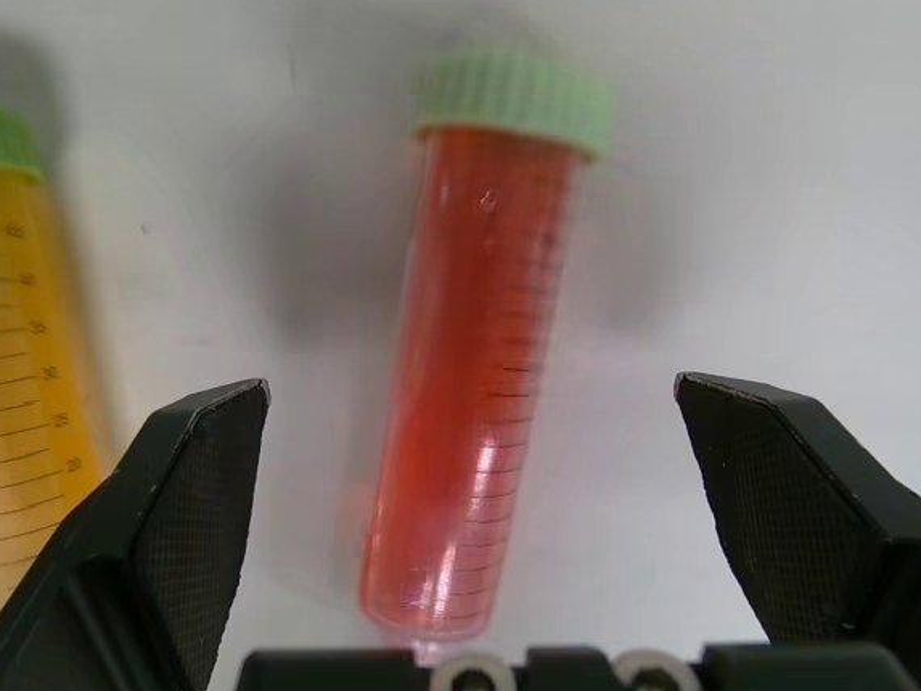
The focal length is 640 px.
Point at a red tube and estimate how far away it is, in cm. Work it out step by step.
Position in the image: (474, 362)
Edges: (437, 644), (521, 54)
Size in pixels = sqrt((521 - 437)**2 + (644 - 54)**2) = 596 px
True size ~ 10.6 cm
Depth = focal length * true size / size in pixels = 640 * 10.6 / 596 = 11.4 cm
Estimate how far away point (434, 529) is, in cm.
11.8
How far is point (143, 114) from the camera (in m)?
0.122
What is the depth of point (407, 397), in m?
0.116
